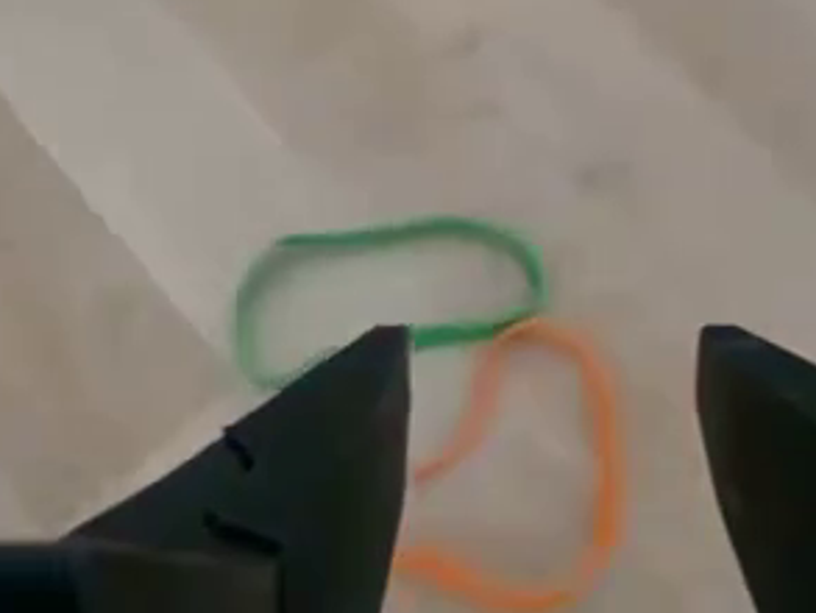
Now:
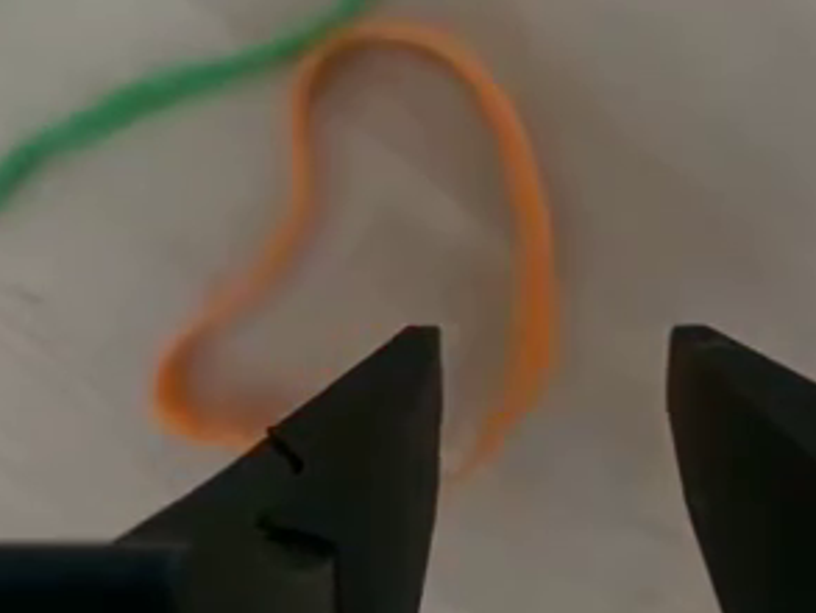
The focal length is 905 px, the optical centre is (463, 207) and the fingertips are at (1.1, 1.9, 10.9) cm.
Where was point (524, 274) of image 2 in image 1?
[603, 489]
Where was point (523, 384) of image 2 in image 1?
[595, 561]
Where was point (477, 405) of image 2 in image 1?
[562, 571]
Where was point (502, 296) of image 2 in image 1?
[588, 501]
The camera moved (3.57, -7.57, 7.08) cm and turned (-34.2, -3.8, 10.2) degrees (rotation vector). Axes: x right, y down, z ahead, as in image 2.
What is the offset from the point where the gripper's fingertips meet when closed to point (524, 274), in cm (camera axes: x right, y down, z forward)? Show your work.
Same point in image 1: (603, 489)
Lens distortion: small
Corrected for the turn = (603, 489) rotated by (34.2, 3.8, -10.2) degrees = (667, -101)
Disparity in y = -101 - 274 = -375 px
Pixels from centre = -101 - 207 = -308 px
Depth = (focal length * move down - pixels from centre * move ahead) / disparity = (905 * (-7.57) - (-308) * 7.08) / (-375) = (-6850.85 - (-2180.64)) / (-375) = -4670.21 / (-375) = 12.5 cm
Right of the camera = (x - centre x) * depth / focal length = (524 - 463) * 12.5 / 905 = 0.8 cm
Down from the camera = (y - centre y) * depth / focal length = (274 - 207) * 12.5 / 905 = 0.9 cm
From the fingertips = (right, down, depth) - fingertips = (0.8, 0.9, 12.5) - (1.1, 1.9, 10.9) = (-0.3, -1.0, 1.6) cm
Would the fingertips close on that exact spot? no
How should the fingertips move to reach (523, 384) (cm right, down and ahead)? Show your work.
Same point in image 1: (595, 561)
Lens distortion: small
Corrected for the turn = (595, 561) rotated by (34.2, 3.8, -10.2) degrees = (663, -30)
Disparity in y = -30 - 384 = -414 px
Pixels from centre = -30 - 207 = -237 px
Depth = (focal length * move down - pixels from centre * move ahead) / disparity = (905 * (-7.57) - (-237) * 7.08) / (-414) = (-6850.85 - (-1677.96)) / (-414) = -5172.89 / (-414) = 12.5 cm
Right of the camera = (x - centre x) * depth / focal length = (523 - 463) * 12.5 / 905 = 0.8 cm
Down from the camera = (y - centre y) * depth / focal length = (384 - 207) * 12.5 / 905 = 2.4 cm
From the fingertips = (right, down, depth) - fingertips = (0.8, 2.4, 12.5) - (1.1, 1.9, 10.9) = (-0.3, 0.5, 1.6) cm
Would the fingertips close on that exact spot? maybe
